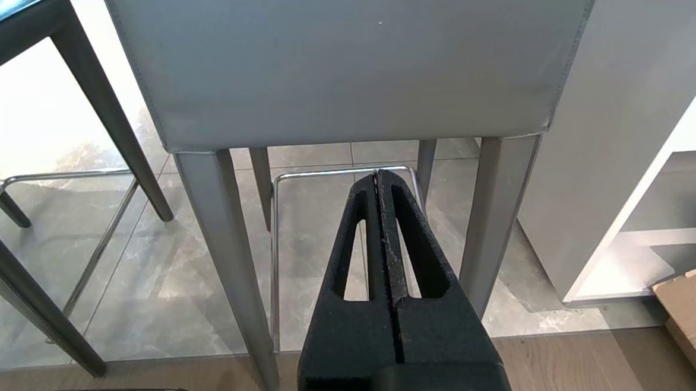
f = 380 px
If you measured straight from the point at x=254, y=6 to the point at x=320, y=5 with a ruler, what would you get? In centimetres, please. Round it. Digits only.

5

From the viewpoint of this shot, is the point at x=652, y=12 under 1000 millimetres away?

yes

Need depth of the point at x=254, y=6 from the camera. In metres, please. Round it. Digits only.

0.29

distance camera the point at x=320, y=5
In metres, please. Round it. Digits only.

0.29

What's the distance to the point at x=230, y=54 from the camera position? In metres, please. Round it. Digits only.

0.31

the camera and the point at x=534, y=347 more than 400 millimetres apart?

yes

